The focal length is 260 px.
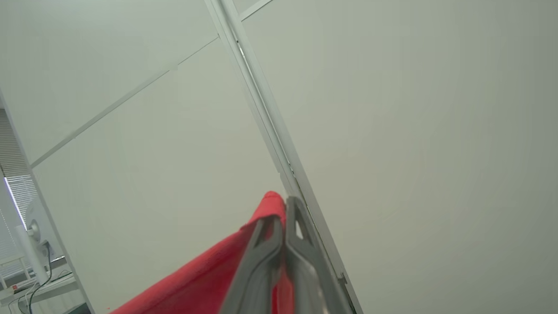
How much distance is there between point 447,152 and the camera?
2.007 ft

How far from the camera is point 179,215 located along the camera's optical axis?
0.82 metres

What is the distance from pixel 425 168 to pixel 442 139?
7.7cm

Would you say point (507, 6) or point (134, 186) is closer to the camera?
point (507, 6)

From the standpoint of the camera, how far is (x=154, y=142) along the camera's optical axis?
830mm

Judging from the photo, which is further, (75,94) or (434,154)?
(75,94)

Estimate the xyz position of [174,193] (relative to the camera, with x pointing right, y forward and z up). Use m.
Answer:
(-0.328, 0.818, -0.114)

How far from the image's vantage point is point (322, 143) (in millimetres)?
700

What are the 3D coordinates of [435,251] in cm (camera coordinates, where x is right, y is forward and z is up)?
(38.5, 62.3, -23.3)

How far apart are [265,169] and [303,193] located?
125mm

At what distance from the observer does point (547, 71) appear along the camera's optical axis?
54.9cm

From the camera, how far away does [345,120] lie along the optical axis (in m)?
0.68

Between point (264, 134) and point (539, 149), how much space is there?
0.63 meters

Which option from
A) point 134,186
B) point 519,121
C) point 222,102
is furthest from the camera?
point 134,186

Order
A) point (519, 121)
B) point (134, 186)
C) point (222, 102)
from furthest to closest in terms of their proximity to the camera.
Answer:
point (134, 186) > point (222, 102) > point (519, 121)

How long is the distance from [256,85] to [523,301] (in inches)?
33.43

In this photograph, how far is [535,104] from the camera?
0.56 meters

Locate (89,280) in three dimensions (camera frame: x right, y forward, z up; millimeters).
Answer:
(-729, 954, -472)

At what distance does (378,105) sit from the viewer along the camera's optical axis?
2.150ft

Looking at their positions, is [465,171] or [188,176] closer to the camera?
[465,171]

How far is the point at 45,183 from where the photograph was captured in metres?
0.99

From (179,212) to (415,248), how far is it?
26.93 inches

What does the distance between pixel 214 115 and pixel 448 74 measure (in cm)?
59.5
